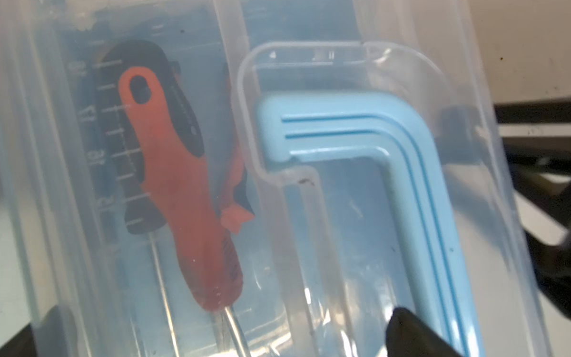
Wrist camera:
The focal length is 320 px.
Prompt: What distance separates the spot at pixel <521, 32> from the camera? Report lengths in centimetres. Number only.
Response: 29.4

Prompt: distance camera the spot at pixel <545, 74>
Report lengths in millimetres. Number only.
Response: 304

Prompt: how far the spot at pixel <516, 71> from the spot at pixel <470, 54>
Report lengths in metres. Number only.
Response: 0.045

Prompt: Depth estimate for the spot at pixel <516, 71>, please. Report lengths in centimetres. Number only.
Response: 29.2

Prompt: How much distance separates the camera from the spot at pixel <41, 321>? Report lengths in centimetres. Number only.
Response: 8.0

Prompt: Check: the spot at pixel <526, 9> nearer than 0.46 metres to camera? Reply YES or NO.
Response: YES

